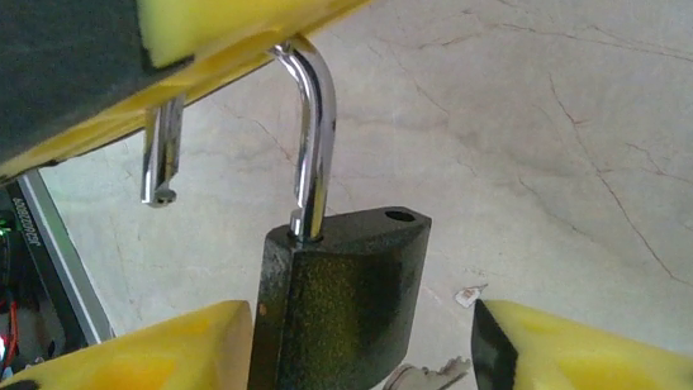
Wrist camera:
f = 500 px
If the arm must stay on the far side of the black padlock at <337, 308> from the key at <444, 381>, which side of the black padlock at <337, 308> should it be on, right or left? left
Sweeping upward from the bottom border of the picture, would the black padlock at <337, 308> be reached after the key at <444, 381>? yes
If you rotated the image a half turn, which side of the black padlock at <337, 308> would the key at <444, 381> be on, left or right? left
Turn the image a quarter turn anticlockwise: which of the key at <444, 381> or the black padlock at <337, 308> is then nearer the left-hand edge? the black padlock
